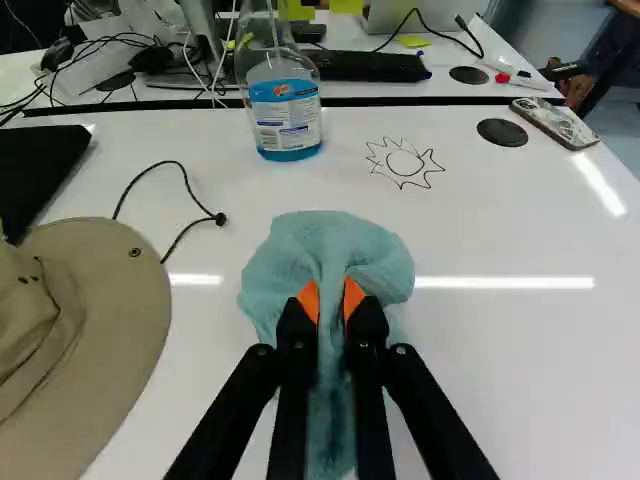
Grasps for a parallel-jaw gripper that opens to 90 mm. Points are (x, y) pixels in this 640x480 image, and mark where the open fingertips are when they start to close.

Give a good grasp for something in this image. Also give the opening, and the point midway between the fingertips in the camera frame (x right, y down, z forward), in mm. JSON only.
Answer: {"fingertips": [[200, 226], [217, 209]], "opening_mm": 34, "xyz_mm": [-164, -42, 328]}

